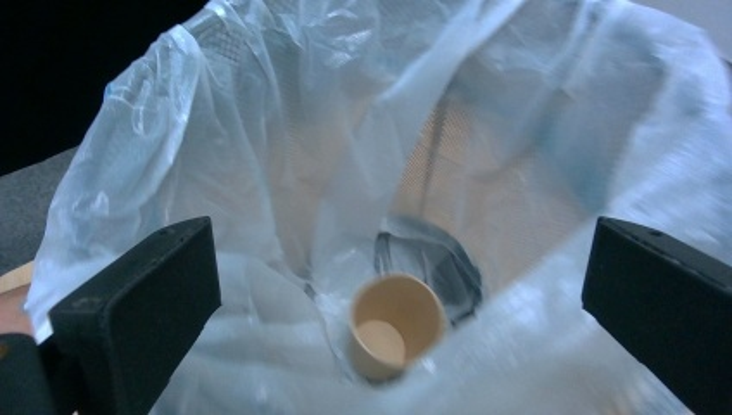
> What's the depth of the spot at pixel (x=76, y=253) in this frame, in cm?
Around 11.5cm
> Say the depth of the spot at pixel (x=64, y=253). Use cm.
Around 11.4cm
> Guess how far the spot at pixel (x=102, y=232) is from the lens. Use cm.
Around 12.5cm
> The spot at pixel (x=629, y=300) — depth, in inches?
Around 3.0in
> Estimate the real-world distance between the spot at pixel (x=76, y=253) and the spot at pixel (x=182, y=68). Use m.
Around 0.091m
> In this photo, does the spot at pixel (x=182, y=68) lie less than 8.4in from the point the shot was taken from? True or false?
True
